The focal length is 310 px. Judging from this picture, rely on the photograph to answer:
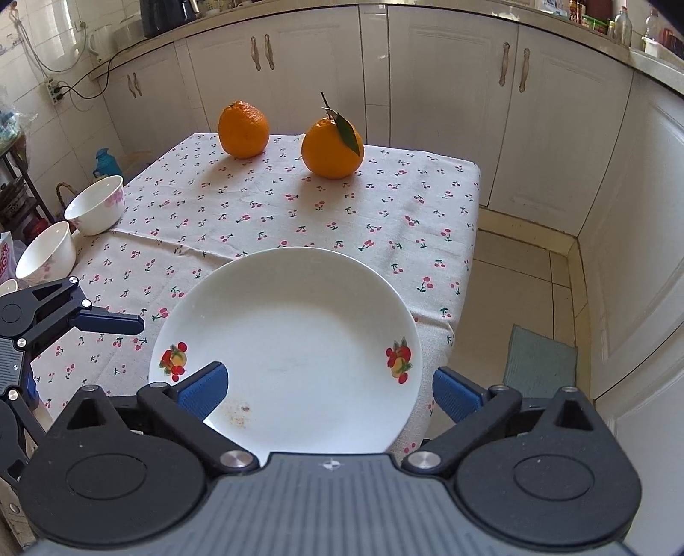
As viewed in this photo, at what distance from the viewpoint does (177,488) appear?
0.144ft

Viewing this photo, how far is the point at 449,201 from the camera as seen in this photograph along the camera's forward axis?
1.167 feet

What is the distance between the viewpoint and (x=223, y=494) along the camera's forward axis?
0.04 meters

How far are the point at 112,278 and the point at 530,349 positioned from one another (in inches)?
38.46

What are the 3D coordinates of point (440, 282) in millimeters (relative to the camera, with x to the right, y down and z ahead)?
(100, -11, 279)

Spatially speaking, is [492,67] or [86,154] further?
[86,154]

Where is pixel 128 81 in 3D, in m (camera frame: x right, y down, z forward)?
(-1.062, -1.115, 1.134)

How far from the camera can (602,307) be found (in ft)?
2.11

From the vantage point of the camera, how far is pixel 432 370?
22.7 centimetres

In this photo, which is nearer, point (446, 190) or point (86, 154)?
point (446, 190)

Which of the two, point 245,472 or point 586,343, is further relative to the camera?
point 586,343

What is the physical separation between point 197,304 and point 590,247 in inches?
44.26

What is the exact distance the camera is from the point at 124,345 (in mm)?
259

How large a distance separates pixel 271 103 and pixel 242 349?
1150 millimetres

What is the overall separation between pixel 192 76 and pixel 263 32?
43.1 cm

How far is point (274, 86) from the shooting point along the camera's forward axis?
0.99 meters

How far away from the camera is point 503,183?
925 mm

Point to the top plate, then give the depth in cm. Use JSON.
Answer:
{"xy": [290, 350], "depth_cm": 21.7}
